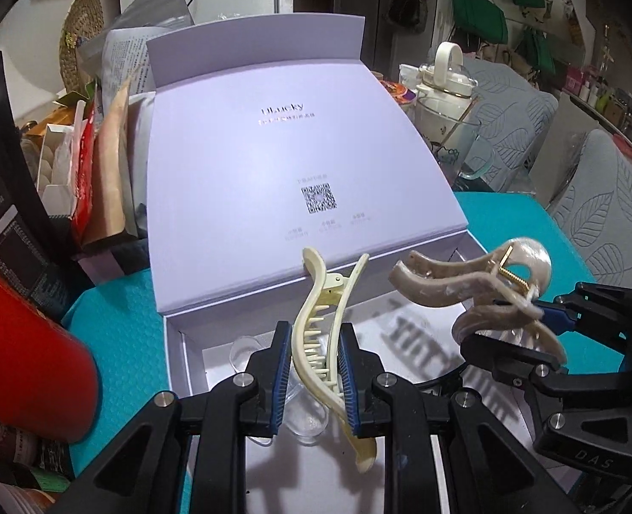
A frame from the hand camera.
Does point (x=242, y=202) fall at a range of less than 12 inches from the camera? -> yep
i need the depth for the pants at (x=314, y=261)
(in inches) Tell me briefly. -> I can't tell, because I don't see any pants.
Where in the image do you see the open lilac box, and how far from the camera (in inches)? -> (x=185, y=348), 5.5 inches
